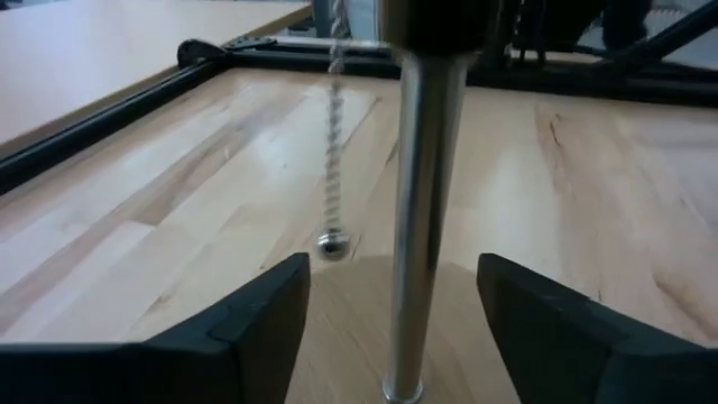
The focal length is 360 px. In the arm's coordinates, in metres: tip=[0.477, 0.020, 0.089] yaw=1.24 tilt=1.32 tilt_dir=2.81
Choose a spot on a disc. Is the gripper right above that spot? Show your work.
Disc: pixel (342, 358)
Where the gripper would land: (395, 268)
Error right in the picture ≈ -0.019 m
Error up in the picture ≈ 0.025 m (measured parallel to the ground, though from here the point appears below the landing spot)
Picture right, in the arm's axes = (cos(yaw), sin(yaw)) = (cos(1.24), sin(1.24)) = (0.325, 0.946)
Picture up, in the arm's axes = (-sin(yaw), cos(yaw)) = (-0.946, 0.325)
Move = error right · picture right + error up · picture up = -0.019 · (0.325, 0.946) + 0.025 · (-0.946, 0.325) = (-0.030, -0.010) m
New position = tip + move = (0.477, 0.020) + (-0.030, -0.010) = (0.447, 0.010) m
Distance to move = √((-0.030)² + (-0.010)²) = 0.032 m
Lined up (within 0.02 m)? 0.032 ≥ 0.02, so no
